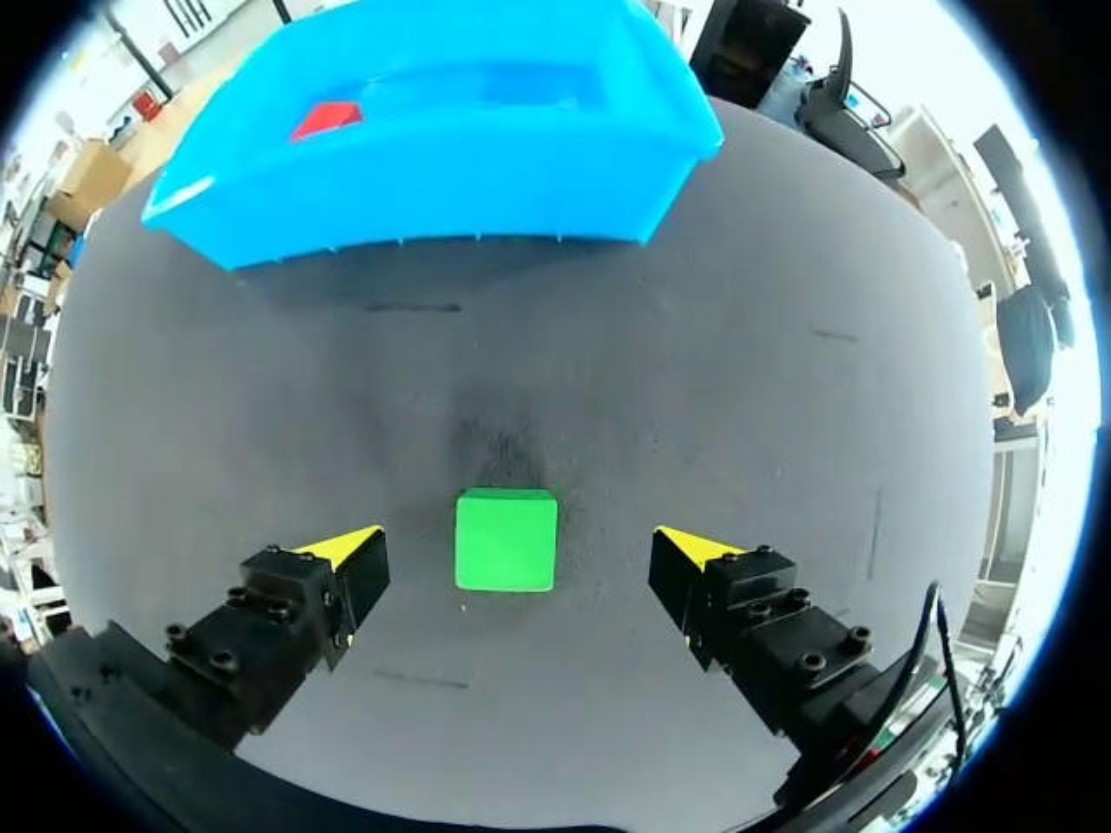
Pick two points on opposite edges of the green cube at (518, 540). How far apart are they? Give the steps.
True size ~ 2.8 cm
Opposite edges: (455, 540), (556, 540)
Apparent size = 556 - 455 = 101 px
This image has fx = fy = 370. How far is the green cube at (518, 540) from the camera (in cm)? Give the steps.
Distance from the camera = focal length * true size / apparent size = 370 * 2.8 / 101 = 10.3 cm
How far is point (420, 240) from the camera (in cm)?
13.7
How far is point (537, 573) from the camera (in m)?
0.096
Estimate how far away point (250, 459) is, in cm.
12.3
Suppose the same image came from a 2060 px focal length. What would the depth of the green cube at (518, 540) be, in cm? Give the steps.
Distance from the camera = focal length * true size / apparent size = 2060 * 2.8 / 101 = 57.1 cm
